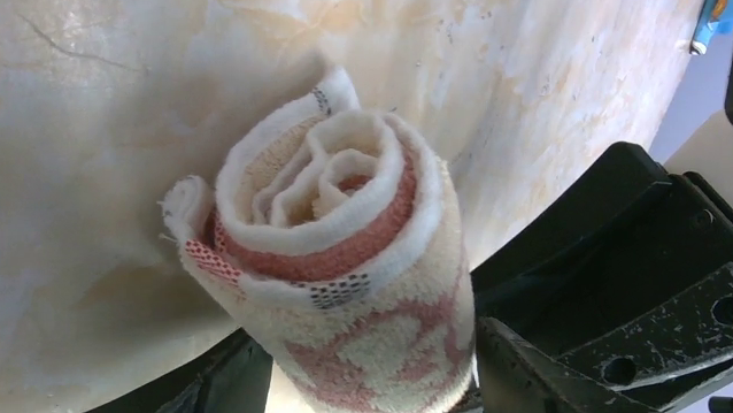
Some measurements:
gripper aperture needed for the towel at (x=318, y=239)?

Approx. 5.3 centimetres

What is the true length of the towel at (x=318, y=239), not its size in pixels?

Approx. 8.6 centimetres

